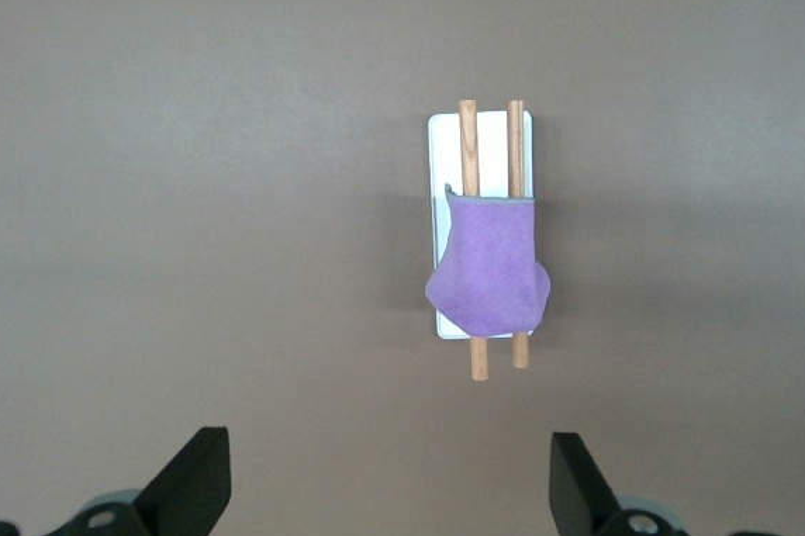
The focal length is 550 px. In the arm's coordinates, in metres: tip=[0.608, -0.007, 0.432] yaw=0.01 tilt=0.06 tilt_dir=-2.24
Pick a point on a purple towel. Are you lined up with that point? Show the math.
Purple towel: at (487, 286)
Where the gripper would land: (430, 262)
Offset right in the picture ≈ 0.052 m
Offset up in the picture ≈ -0.003 m
Picture right, in the arm's axes = (cos(yaw), sin(yaw)) = (cos(0.01), sin(0.01)) = (1.000, 0.010)
Picture up, in the arm's axes = (-sin(yaw), cos(yaw)) = (-0.010, 1.000)
Move = offset right × picture right + offset up × picture up = 0.052 × (1.000, 0.010) + (-0.003) × (-0.010, 1.000) = (0.052, -0.002) m
Goal = tip + move = (0.608, -0.007) + (0.052, -0.002) = (0.660, -0.009) m
Distance to move = √(0.052² + (-0.002)²) = 0.052 m
Lined up (within 0.02 m)? 0.052 ≥ 0.02, so no
